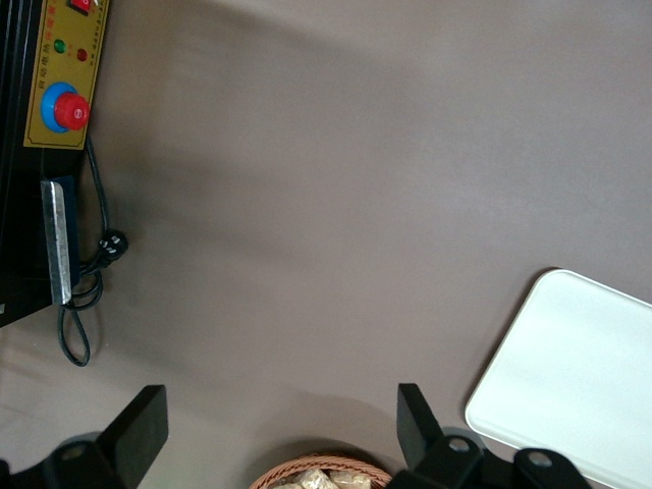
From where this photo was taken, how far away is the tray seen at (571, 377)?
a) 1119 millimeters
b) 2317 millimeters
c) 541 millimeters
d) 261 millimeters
c

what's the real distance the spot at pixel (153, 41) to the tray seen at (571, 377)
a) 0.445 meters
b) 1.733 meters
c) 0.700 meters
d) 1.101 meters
c

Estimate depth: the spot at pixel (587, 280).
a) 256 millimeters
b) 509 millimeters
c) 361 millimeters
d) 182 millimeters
b

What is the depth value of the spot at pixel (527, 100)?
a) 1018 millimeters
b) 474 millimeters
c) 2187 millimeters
b

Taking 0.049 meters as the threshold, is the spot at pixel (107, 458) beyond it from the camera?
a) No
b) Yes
b

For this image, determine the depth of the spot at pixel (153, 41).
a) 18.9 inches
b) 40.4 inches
a

